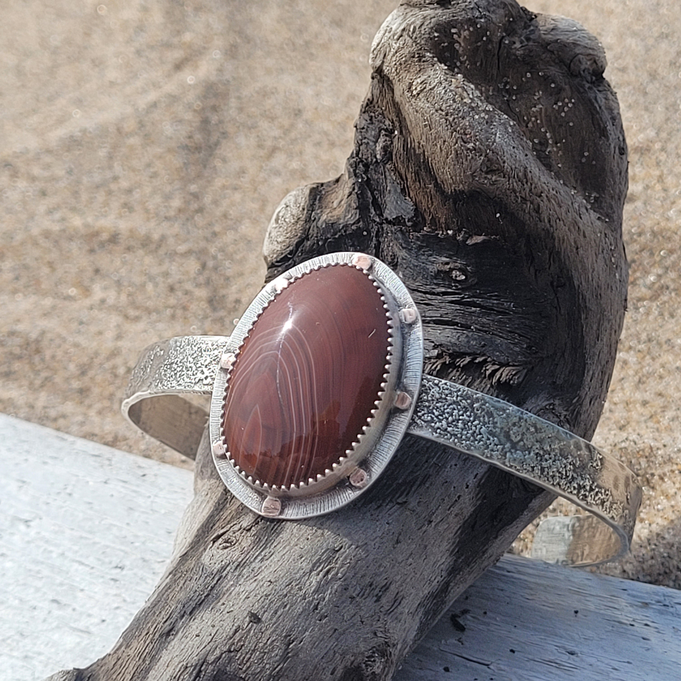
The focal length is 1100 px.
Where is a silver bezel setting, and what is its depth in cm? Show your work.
Location: (376, 426)
Opposite edges: (276, 516), (393, 273)
Size in the image = sqrt((393 - 276)^2 + (516 - 273)^2) = 270 px
True size: about 3.2 cm
Distance = focal length * true size / size in the image = 1100 * 3.2 / 270 = 13.0 cm
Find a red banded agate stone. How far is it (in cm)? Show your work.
Location: (306, 376)
Opposite edges: (259, 481), (355, 268)
Size in the image = sqrt((355 - 259)^2 + (481 - 268)^2) = 234 px
True size: about 2.8 cm
Distance = focal length * true size / size in the image = 1100 * 2.8 / 234 = 13.2 cm
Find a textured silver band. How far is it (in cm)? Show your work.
Location: (428, 421)
Opposite edges: (134, 368), (636, 495)
Size in the image = sqrt((636 - 134)^2 + (495 - 368)^2) = 518 px
True size: about 6.4 cm
Distance = focal length * true size / size in the image = 1100 * 6.4 / 518 = 13.6 cm
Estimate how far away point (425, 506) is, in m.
0.133
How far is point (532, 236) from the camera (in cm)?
13.7
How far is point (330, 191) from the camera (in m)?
0.153
